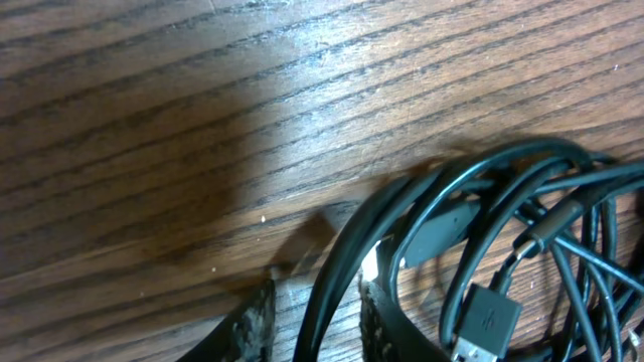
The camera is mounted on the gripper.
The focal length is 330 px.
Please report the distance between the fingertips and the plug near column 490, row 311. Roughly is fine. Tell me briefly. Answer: It measures 5 cm.
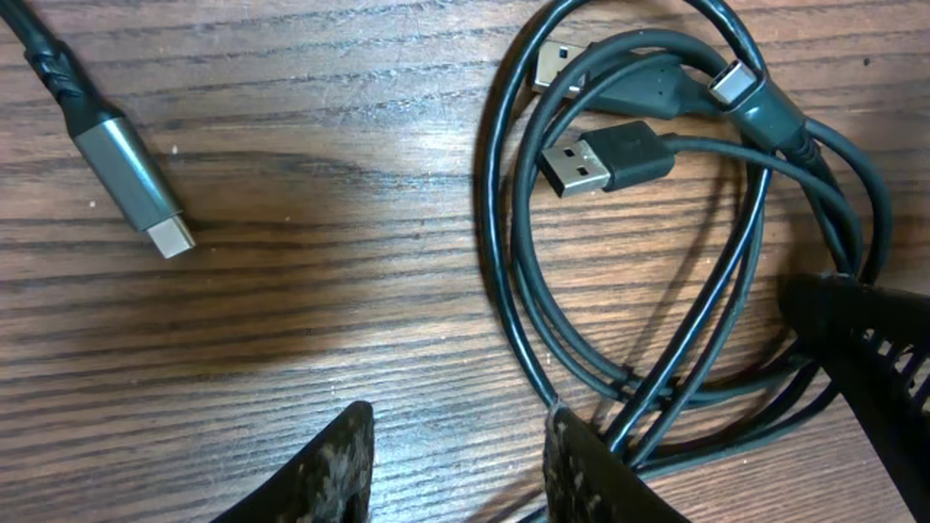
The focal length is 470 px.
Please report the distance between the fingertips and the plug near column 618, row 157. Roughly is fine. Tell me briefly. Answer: It measures 8 cm.
